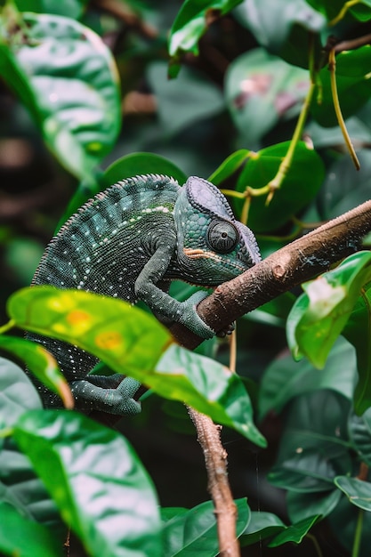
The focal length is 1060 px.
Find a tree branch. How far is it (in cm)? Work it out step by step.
Position in the image: (217, 483)
Edge pixels: (203, 414), (233, 556)
Size in the image = sqrt((233 - 203)^2 + (556 - 414)^2) = 145 px
Physical size: about 8.3 cm
Distance from the camera = focal length * physical size / size in the image = 1060 * 8.3 / 145 = 60.7 cm
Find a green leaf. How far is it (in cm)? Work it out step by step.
Position in the image: (129, 355)
Edge pixels: (19, 291), (264, 440)
Size in the image = sqrt((264 - 19)^2 + (440 - 291)^2) = 287 px
Physical size: about 14.4 cm
Distance from the camera = focal length * physical size / size in the image = 1060 * 14.4 / 287 = 53.2 cm
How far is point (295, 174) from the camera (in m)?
0.83
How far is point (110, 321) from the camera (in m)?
0.52
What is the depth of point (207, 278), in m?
0.79
